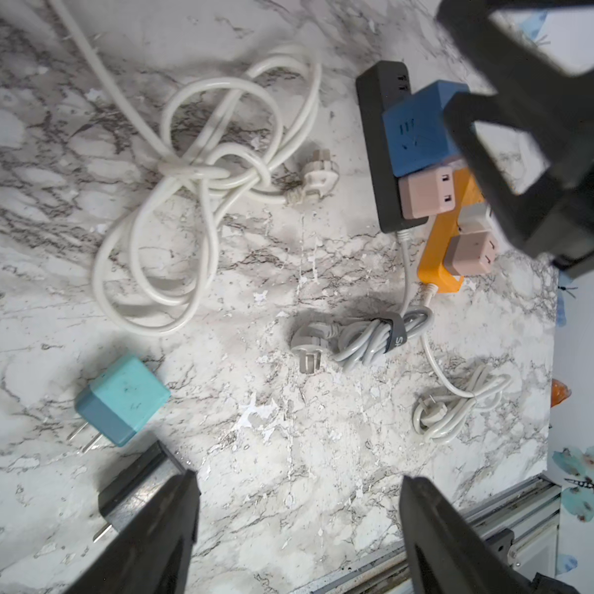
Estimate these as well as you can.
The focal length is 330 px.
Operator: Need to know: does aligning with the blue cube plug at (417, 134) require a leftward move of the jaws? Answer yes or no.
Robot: No
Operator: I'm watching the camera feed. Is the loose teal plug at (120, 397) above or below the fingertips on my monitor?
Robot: Above
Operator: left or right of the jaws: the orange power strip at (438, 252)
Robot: Right
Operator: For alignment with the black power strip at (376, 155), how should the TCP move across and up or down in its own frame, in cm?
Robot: 9 cm right, 6 cm up
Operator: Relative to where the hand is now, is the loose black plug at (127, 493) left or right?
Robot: Left
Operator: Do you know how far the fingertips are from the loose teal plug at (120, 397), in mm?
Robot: 173 mm
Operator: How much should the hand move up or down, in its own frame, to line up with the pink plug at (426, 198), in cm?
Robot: 3 cm up
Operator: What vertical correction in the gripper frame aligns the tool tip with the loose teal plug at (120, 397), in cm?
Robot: 7 cm down
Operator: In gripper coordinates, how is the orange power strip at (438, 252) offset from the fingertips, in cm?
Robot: 17 cm right, 4 cm down, 33 cm forward
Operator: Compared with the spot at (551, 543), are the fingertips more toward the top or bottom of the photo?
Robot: Top
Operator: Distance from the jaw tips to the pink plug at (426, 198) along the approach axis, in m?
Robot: 0.27 m
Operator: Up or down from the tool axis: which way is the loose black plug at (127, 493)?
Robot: Down
